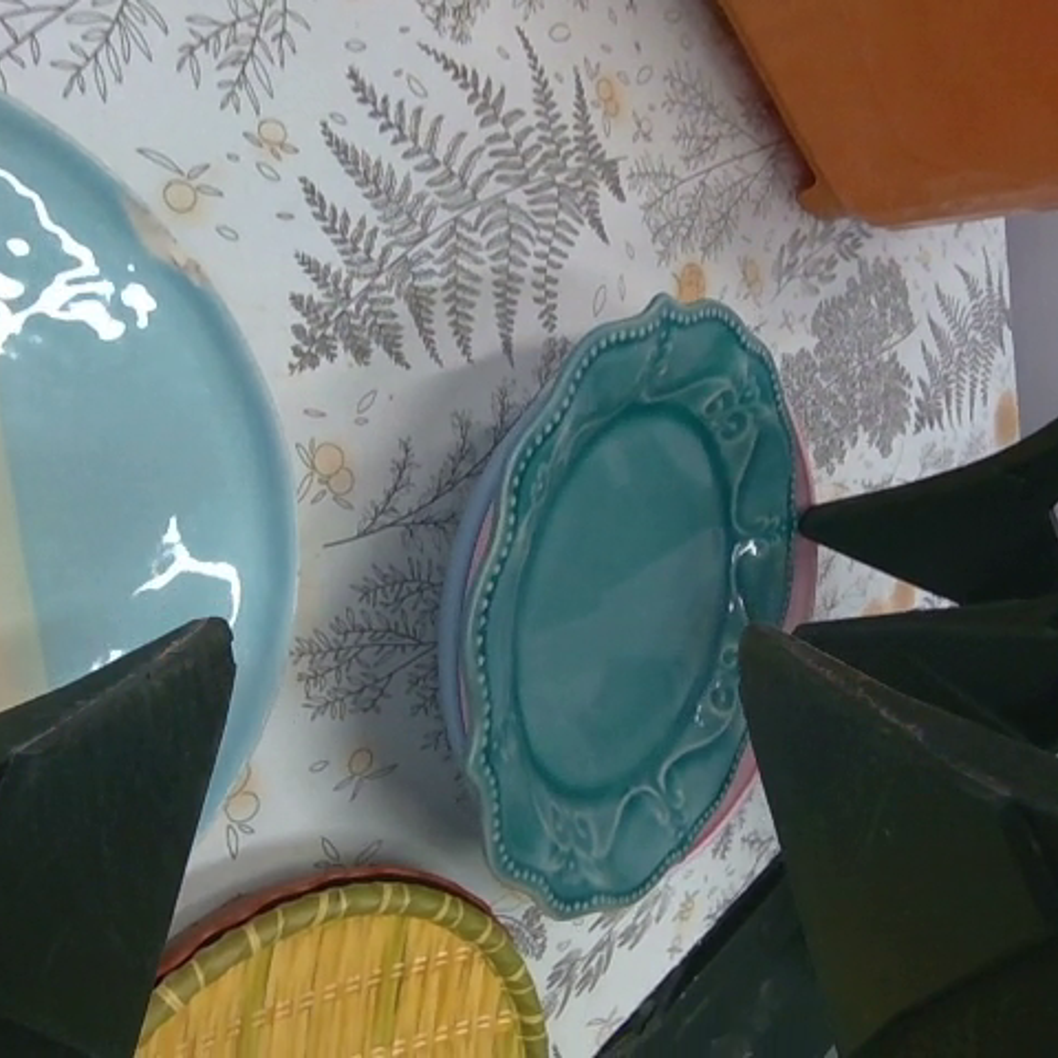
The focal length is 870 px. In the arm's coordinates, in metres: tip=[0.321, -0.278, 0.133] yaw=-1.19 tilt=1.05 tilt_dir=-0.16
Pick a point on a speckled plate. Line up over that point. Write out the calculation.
Speckled plate: pixel (47, 472)
Where the gripper would land: (244, 597)
Error right in the picture ~ -0.045 m
Error up in the picture ~ 0.030 m
Picture right, in the arm's axes = (cos(yaw), sin(yaw)) = (cos(-1.19), sin(-1.19)) = (0.372, -0.928)
Picture up, in the arm's axes = (-sin(yaw), cos(yaw)) = (0.928, 0.372)
Move = error right * picture right + error up * picture up = -0.045 * (0.372, -0.928) + 0.030 * (0.928, 0.372) = (0.011, 0.053) m
New position = tip + move = (0.321, -0.278) + (0.011, 0.053) = (0.332, -0.225) m
Distance to move = sqrt(0.011**2 + 0.053**2) = 0.054 m
Lined up before moving (within 0.02 m)? 0.054 >= 0.02, so no
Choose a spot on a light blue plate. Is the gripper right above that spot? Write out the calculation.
Light blue plate: pixel (649, 490)
Where the gripper would land: (244, 597)
Error right in the picture ~ 0.141 m
Error up in the picture ~ 0.030 m
Picture right, in the arm's axes = (cos(yaw), sin(yaw)) = (cos(-1.19), sin(-1.19)) = (0.372, -0.928)
Picture up, in the arm's axes = (-sin(yaw), cos(yaw)) = (0.928, 0.372)
Move = error right * picture right + error up * picture up = 0.141 * (0.372, -0.928) + 0.030 * (0.928, 0.372) = (0.080, -0.120) m
New position = tip + move = (0.321, -0.278) + (0.080, -0.120) = (0.401, -0.398) m
Distance to move = sqrt(0.080**2 + (-0.120)**2) = 0.144 m
Lined up (within 0.02 m)? 0.144 >= 0.02, so no
